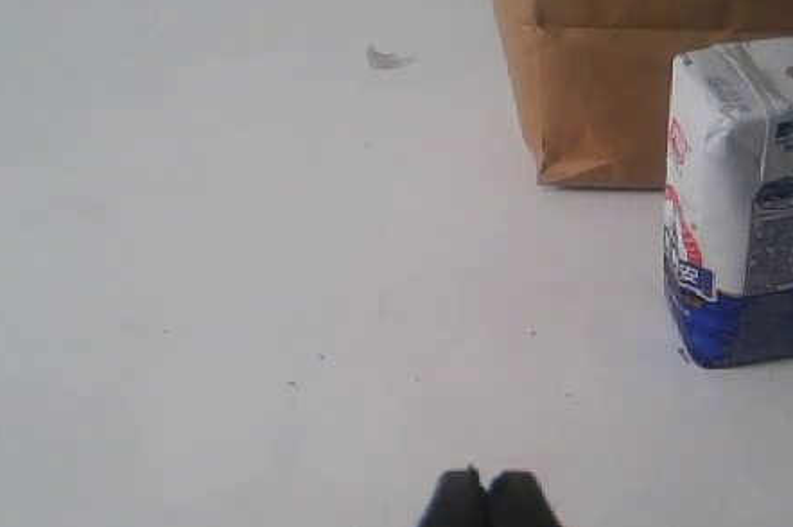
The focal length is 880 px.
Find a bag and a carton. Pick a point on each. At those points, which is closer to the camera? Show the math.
Bag: at (768, 18), depth ≈ 27.7 cm
Carton: at (749, 205), depth ≈ 23.0 cm
Comparison: 23.0 < 27.7
Answer: carton
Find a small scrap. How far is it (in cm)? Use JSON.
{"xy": [383, 60], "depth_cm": 47.6}
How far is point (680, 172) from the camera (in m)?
0.244
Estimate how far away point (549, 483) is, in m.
0.249
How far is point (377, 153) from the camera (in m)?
0.400
